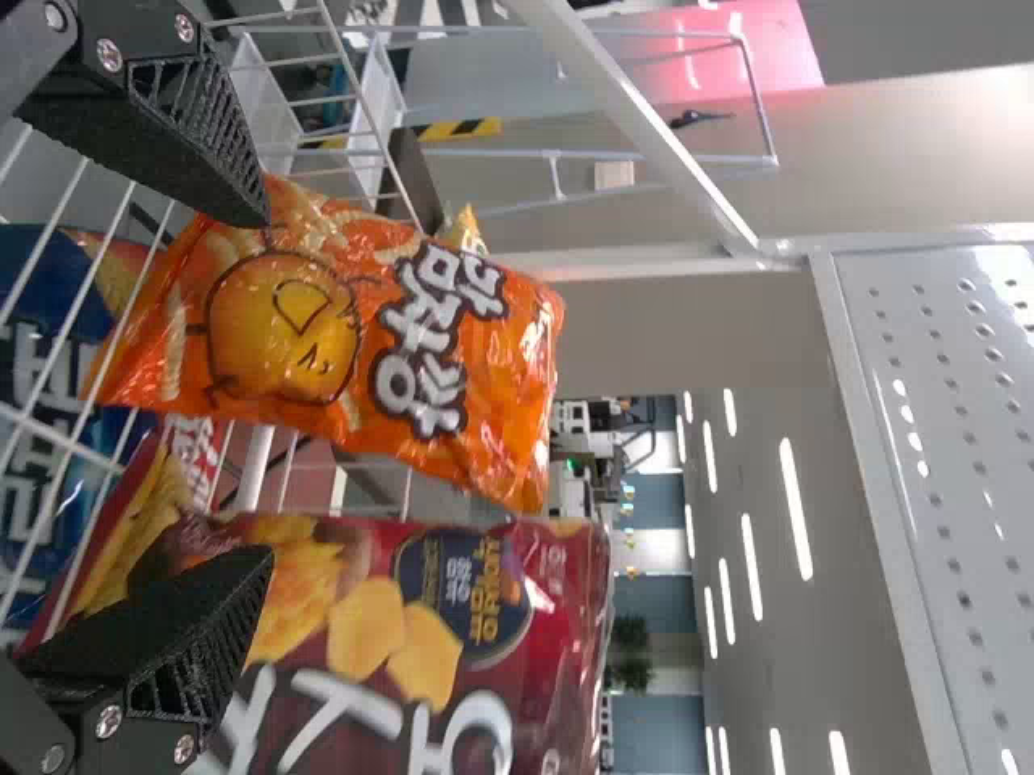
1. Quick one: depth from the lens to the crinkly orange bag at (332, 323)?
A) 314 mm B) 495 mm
A) 314 mm
